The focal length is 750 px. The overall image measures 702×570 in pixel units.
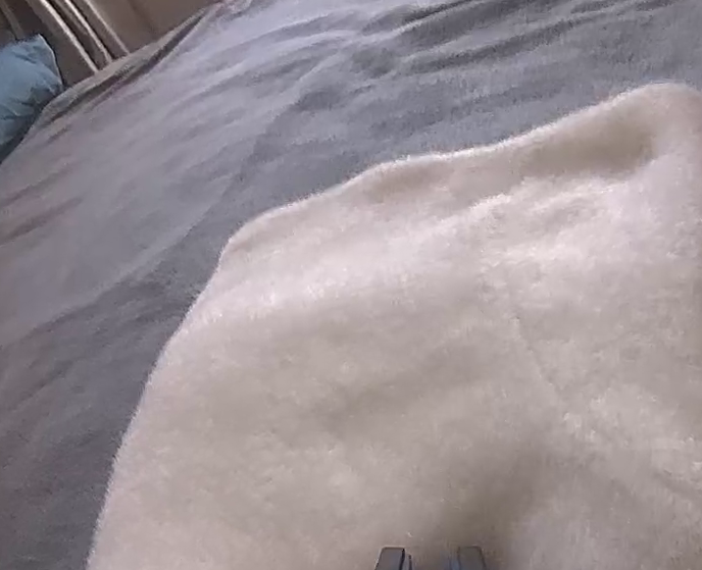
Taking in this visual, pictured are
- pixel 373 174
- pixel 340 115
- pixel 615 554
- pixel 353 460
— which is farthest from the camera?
pixel 340 115

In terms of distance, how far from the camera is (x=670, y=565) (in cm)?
12.8

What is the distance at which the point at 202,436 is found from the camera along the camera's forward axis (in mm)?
235

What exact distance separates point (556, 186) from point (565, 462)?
0.12 m

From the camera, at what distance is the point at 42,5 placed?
1.58 metres

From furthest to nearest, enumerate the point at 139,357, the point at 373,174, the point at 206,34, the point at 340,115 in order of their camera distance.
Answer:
the point at 206,34, the point at 340,115, the point at 139,357, the point at 373,174

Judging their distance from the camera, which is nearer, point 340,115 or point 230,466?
point 230,466

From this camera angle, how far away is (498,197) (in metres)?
0.27

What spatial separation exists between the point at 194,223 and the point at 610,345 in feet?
1.23

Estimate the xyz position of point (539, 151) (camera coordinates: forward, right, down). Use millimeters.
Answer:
(271, 68, -50)

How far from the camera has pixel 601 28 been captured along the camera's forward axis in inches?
17.83

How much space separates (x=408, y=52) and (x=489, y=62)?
0.325 feet

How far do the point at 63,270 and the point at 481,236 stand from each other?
16.70 inches

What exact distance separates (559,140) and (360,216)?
3.59 inches

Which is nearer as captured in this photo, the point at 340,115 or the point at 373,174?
the point at 373,174

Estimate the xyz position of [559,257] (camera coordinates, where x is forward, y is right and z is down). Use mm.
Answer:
(212, 59, -9)

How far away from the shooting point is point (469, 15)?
0.57m

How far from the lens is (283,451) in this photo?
8.35 inches

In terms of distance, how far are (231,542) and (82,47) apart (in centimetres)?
172.0

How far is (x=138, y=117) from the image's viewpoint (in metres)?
0.82

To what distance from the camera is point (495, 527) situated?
158 millimetres

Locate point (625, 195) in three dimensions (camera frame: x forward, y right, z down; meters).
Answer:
(0.219, 0.082, -0.029)
